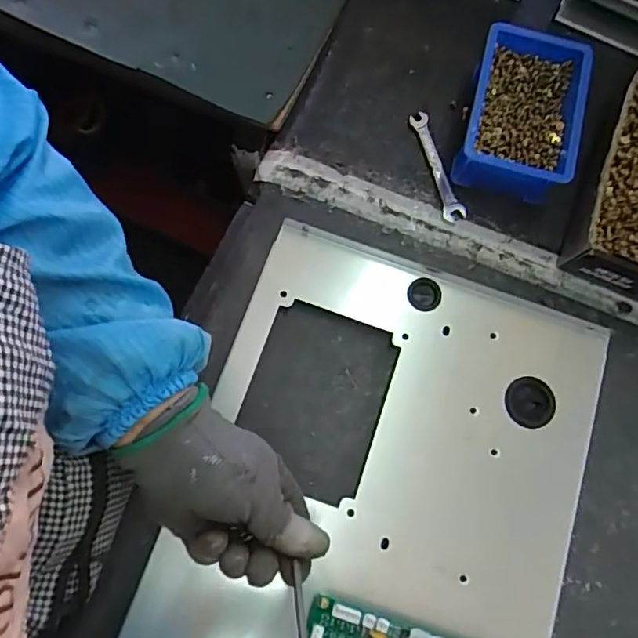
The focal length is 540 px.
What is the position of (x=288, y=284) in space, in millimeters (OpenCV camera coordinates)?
(-27, -30, 466)

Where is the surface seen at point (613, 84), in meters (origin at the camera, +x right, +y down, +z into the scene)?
(0.336, -0.268, 0.613)

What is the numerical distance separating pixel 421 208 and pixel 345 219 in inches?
2.96

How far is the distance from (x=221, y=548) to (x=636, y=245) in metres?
0.446

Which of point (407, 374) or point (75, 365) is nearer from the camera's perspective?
point (75, 365)

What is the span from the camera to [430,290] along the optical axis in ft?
1.563

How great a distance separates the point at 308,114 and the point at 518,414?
0.349 meters

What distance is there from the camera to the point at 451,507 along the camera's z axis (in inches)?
17.11

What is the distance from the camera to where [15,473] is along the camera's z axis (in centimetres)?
20.5

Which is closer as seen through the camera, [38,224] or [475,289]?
[38,224]

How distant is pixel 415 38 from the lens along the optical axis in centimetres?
57.5

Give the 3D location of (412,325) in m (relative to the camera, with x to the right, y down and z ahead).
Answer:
(0.082, 0.006, 0.470)

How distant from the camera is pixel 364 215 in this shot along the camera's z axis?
1.682ft

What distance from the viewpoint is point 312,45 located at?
55.3 cm

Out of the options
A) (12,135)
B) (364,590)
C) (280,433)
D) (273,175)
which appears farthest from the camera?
(273,175)

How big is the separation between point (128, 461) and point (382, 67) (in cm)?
45.9

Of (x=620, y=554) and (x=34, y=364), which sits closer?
(x=34, y=364)

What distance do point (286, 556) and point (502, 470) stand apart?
0.203m

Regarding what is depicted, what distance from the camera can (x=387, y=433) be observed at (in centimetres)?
45.1

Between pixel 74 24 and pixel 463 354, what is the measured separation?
1.628 ft

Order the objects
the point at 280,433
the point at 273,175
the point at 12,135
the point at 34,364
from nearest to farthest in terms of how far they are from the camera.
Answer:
the point at 34,364, the point at 12,135, the point at 280,433, the point at 273,175

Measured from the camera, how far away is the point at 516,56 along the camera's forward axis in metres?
0.532

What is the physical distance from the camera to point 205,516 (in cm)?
33.4
